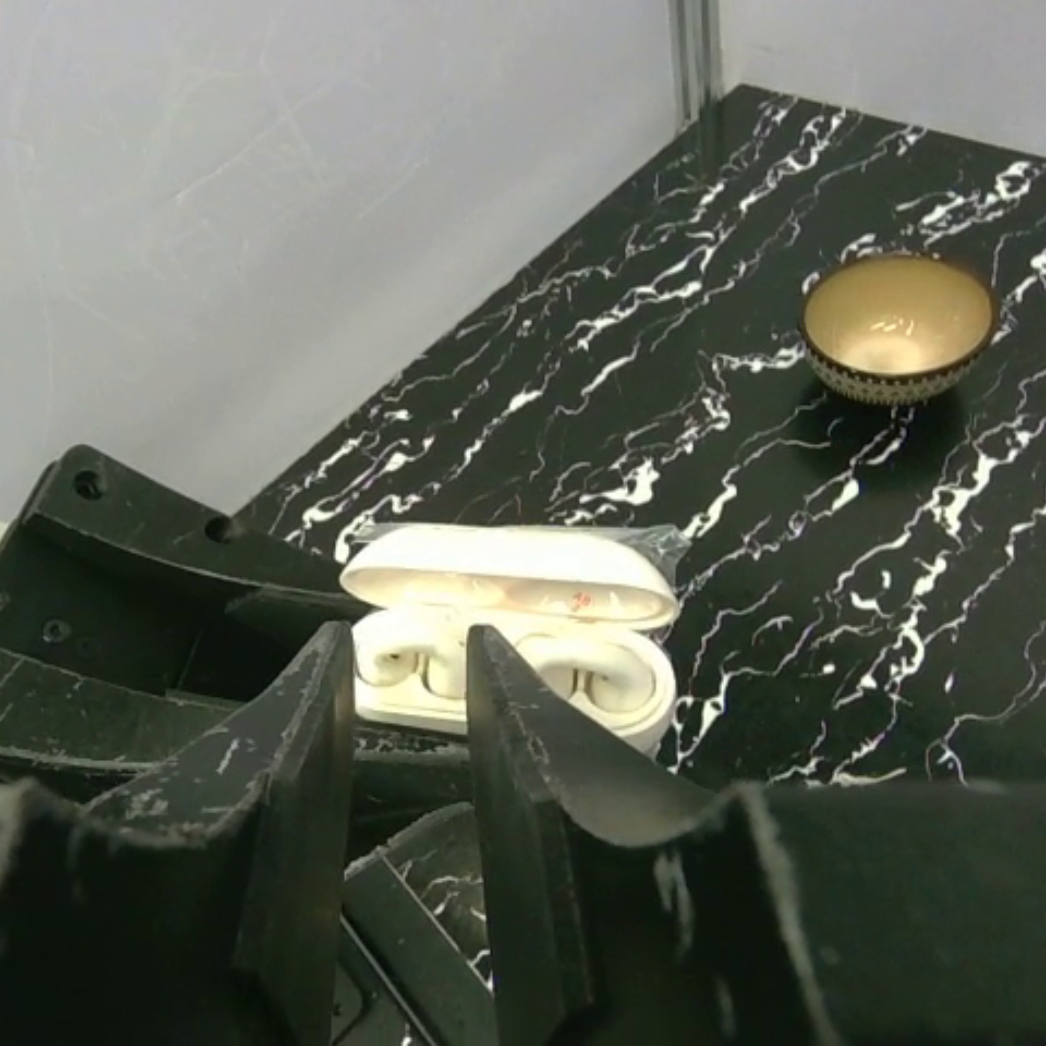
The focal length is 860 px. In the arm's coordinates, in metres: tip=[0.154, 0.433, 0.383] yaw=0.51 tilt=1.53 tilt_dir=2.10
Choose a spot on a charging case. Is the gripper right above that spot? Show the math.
Charging case: at (552, 582)
Going straight down, the gripper lands at: (441, 696)
Gap right in the image ≈ 0.026 m
Gap up in the image ≈ 0.013 m
Image right, in the arm's axes = (cos(yaw), sin(yaw)) = (cos(0.51), sin(0.51)) = (0.873, 0.488)
Image up, in the arm's axes = (-sin(yaw), cos(yaw)) = (-0.488, 0.873)
Move = gap right × image right + gap up × image up = 0.026 × (0.873, 0.488) + 0.013 × (-0.488, 0.873) = (0.016, 0.024) m
Target = tip + move = (0.154, 0.433) + (0.016, 0.024) = (0.170, 0.457) m
Distance to move = √(0.016² + 0.024²) = 0.029 m
Lined up (within 0.02 m)? 0.029 ≥ 0.02, so no
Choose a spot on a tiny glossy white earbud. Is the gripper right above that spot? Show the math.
Tiny glossy white earbud: at (602, 674)
Going straight down, the gripper lands at: (441, 696)
Gap right in the image ≈ 0.031 m
Gap up in the image ≈ 0.000 m
Image right, in the arm's axes = (cos(yaw), sin(yaw)) = (cos(0.51), sin(0.51)) = (0.873, 0.488)
Image up, in the arm's axes = (-sin(yaw), cos(yaw)) = (-0.488, 0.873)
Move = gap right × image right + gap up × image up = 0.031 × (0.873, 0.488) + 0.000 × (-0.488, 0.873) = (0.027, 0.015) m
Target = tip + move = (0.154, 0.433) + (0.027, 0.015) = (0.181, 0.448) m
Distance to move = √(0.027² + 0.015²) = 0.031 m
Lined up (within 0.02 m)? 0.031 ≥ 0.02, so no
